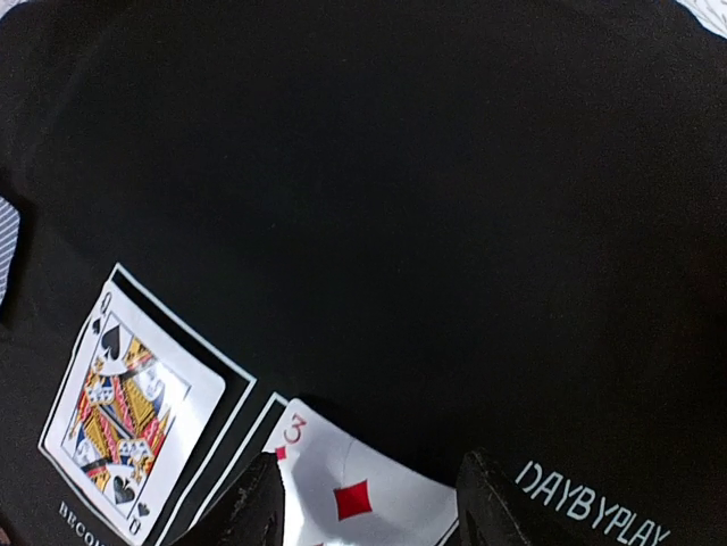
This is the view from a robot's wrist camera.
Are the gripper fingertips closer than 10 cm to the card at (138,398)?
Yes
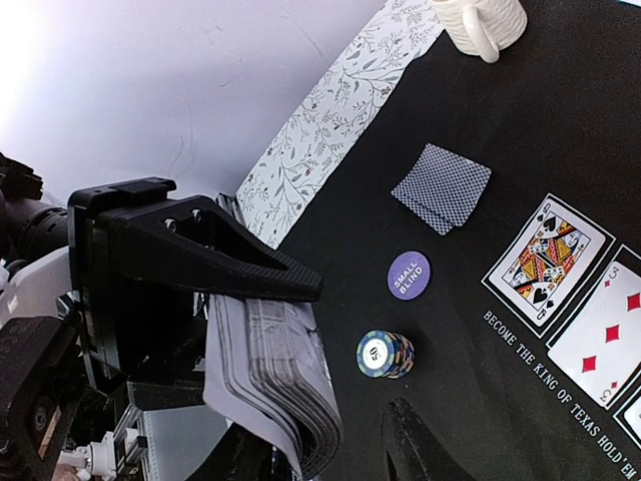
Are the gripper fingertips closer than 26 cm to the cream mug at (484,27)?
No
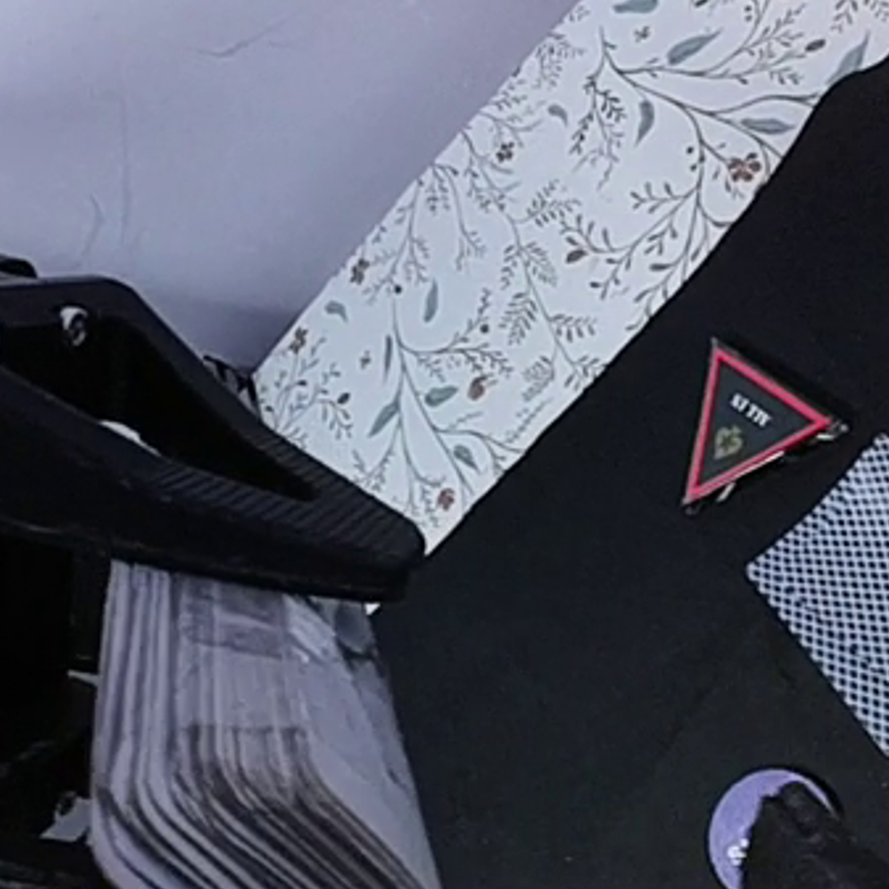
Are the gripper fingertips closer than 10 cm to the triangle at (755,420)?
No
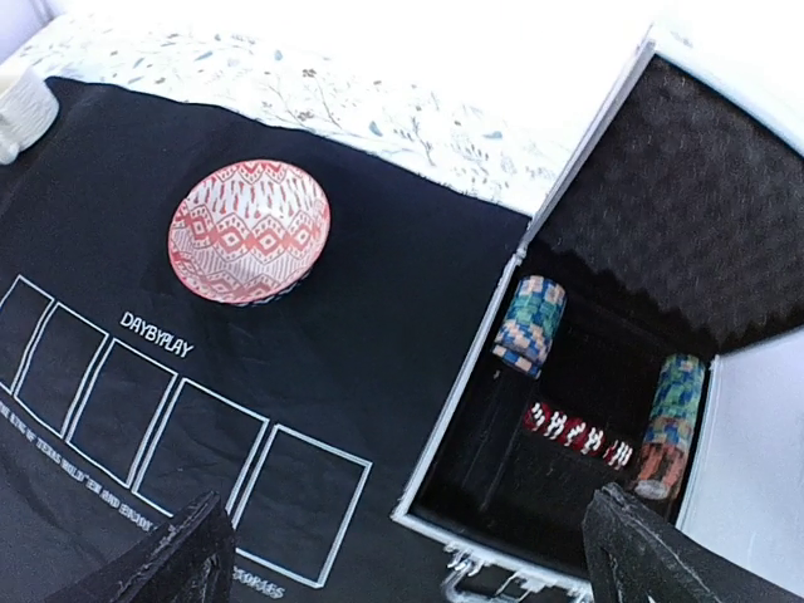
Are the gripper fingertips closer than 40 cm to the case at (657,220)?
Yes
